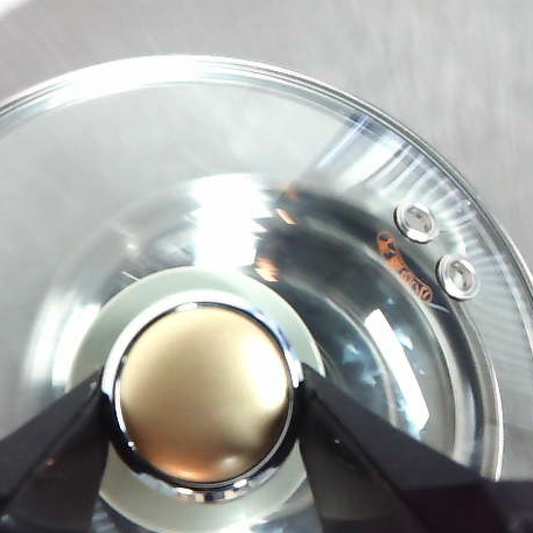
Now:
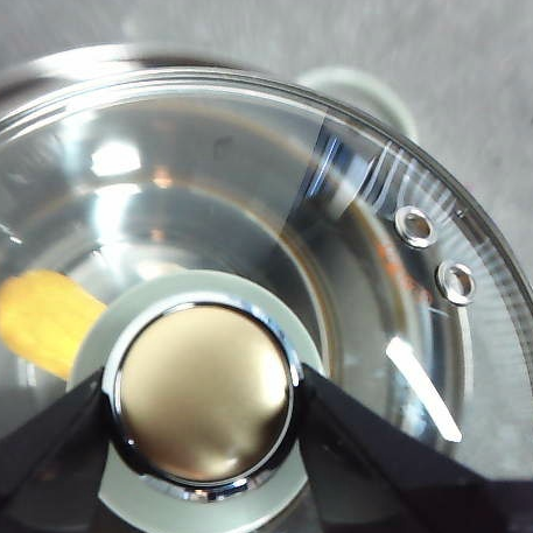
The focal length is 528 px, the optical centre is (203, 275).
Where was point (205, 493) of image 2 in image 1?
moved
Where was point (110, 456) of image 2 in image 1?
moved
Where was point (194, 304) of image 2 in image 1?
moved
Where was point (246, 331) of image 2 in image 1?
moved
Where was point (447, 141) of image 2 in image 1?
[518, 244]
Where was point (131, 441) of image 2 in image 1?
moved
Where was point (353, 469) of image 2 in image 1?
on the gripper
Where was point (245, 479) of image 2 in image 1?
moved
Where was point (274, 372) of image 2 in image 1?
moved
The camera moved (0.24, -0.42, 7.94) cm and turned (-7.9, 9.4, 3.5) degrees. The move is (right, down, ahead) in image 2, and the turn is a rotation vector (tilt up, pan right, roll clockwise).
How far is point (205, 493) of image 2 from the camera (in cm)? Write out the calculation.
Same point in image 1: it moved, so can't triangulate
Estimated depth ≈ 10.6 cm
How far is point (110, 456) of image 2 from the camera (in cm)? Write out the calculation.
Same point in image 1: it moved, so can't triangulate
Estimated depth ≈ 11.8 cm
